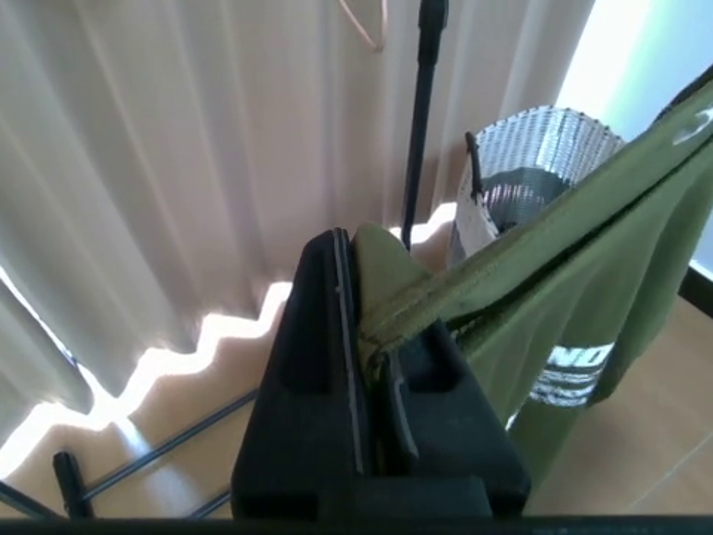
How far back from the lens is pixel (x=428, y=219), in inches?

52.2 in

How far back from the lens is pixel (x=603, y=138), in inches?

39.7 in

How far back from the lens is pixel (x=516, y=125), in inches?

40.8 in

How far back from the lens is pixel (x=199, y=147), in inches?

30.1 in

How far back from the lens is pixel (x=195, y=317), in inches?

41.7 in

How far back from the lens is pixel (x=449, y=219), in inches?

53.3 in

